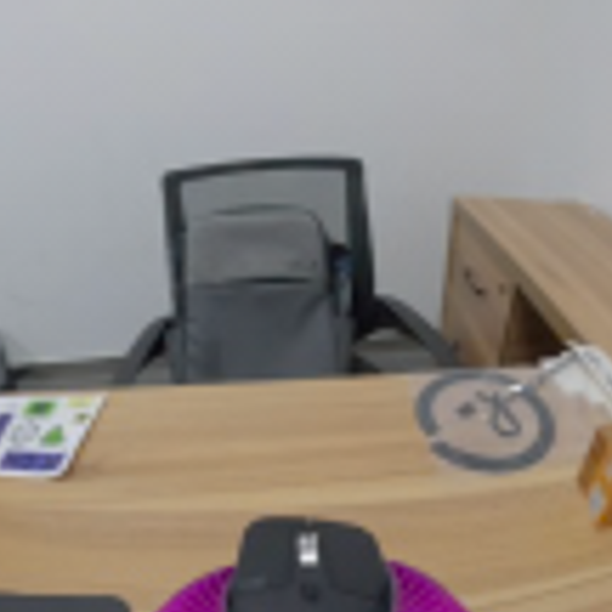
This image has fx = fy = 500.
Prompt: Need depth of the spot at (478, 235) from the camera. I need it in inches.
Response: 43.1 inches

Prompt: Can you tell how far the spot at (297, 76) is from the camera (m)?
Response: 1.439 metres

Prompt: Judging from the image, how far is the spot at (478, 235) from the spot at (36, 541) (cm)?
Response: 104.2 centimetres

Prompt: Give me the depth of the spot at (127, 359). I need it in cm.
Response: 86.5 centimetres

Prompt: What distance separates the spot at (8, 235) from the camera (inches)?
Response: 62.4 inches

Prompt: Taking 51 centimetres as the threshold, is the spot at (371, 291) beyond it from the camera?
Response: Yes

